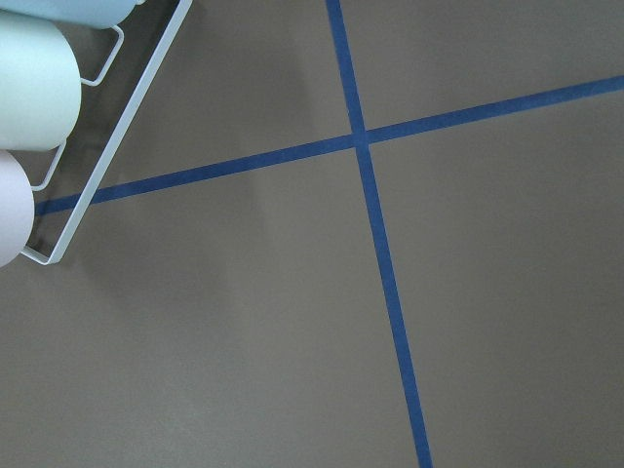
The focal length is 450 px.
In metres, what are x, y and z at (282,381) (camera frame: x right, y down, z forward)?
(-0.023, 0.110, 0.343)

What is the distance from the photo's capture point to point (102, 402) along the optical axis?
0.352 metres

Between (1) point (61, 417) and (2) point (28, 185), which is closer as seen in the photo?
(2) point (28, 185)

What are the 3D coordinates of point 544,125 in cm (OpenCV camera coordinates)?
(16.5, -7.9, 32.1)

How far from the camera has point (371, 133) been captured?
1.077 ft

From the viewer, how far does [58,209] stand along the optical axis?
1.125 feet

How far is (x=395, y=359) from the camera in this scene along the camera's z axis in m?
0.337

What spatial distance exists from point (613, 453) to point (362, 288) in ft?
0.731

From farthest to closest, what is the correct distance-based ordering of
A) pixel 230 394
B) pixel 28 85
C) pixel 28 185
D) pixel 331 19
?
pixel 230 394, pixel 331 19, pixel 28 185, pixel 28 85

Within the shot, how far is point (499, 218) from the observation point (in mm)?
327

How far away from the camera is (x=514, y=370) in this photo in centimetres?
33.3

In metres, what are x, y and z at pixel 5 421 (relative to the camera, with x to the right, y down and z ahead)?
(-0.244, 0.147, 0.357)

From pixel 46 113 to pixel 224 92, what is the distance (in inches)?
5.00

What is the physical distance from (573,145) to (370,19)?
17.0 cm

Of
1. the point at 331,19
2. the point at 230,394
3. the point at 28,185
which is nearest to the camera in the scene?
the point at 28,185

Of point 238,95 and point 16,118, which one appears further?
point 238,95

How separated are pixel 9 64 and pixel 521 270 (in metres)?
0.336

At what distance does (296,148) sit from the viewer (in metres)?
0.332

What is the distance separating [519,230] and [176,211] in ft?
0.824

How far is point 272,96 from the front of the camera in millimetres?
330

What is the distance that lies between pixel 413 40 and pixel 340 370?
246mm

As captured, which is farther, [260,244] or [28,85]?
[260,244]

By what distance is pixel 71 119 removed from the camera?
251 mm
